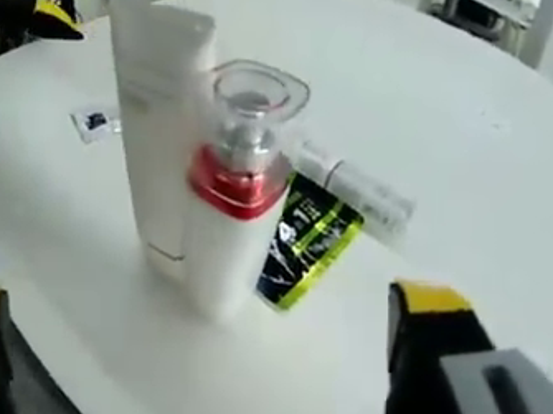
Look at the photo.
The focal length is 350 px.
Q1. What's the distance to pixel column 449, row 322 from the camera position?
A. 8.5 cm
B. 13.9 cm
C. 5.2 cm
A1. A

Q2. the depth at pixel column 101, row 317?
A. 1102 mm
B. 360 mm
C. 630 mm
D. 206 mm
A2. D

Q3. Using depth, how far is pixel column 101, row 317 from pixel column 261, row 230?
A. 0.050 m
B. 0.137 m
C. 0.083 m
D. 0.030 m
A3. B

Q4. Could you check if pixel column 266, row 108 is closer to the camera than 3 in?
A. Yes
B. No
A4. B

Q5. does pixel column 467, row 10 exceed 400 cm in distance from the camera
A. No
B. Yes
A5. A

